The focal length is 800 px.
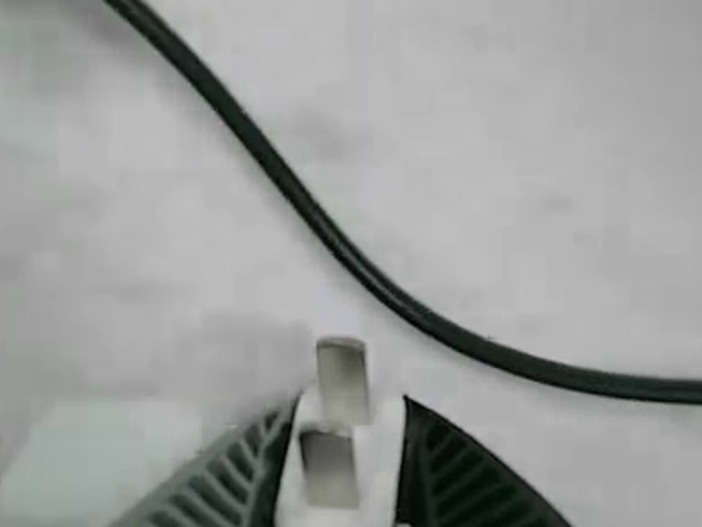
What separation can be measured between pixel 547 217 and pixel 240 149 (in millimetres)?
47

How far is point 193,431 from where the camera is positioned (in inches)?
5.39

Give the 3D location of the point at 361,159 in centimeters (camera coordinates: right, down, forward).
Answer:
(0.2, -1.5, 12.0)

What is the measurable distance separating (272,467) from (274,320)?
28mm

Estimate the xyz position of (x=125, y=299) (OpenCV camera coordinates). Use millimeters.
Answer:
(-36, 6, 132)

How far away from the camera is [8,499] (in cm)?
14.5

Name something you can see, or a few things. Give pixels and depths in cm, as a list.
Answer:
- white two-prong plug (334, 483): 10.7 cm

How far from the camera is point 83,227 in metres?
0.129

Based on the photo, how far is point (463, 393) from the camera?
5.16 inches

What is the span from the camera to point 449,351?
0.129m

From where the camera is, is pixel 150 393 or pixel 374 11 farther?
pixel 150 393

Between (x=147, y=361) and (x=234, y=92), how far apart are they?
4.7 centimetres

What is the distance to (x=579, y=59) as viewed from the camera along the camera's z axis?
11.3 cm

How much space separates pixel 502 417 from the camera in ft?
0.432

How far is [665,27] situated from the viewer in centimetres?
11.0

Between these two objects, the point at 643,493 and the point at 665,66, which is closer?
the point at 665,66

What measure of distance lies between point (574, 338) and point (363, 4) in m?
0.060
